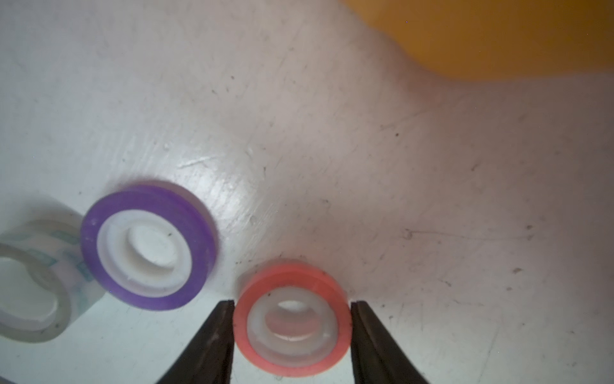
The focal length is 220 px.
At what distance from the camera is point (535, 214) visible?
9.1cm

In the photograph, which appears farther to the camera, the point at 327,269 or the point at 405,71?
the point at 327,269

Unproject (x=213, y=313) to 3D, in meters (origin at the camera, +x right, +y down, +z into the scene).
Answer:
(-0.033, 0.044, 0.084)

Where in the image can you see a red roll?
[289,275]

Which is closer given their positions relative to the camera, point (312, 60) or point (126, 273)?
point (312, 60)

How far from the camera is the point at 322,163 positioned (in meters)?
0.086

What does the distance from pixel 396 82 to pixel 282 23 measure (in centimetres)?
4.4

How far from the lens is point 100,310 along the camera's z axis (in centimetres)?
11.0

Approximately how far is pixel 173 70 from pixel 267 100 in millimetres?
35

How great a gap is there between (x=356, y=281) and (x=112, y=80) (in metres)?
0.125

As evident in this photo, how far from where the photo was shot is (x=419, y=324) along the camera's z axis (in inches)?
4.28

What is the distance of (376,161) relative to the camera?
8.6 cm

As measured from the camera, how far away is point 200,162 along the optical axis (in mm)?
87

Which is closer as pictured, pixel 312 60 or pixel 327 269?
pixel 312 60

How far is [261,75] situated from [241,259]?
0.239 ft

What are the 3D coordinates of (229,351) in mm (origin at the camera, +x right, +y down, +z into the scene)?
(-29, 63, 91)

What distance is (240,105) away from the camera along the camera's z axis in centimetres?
8.0

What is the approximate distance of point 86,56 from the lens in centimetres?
7.6
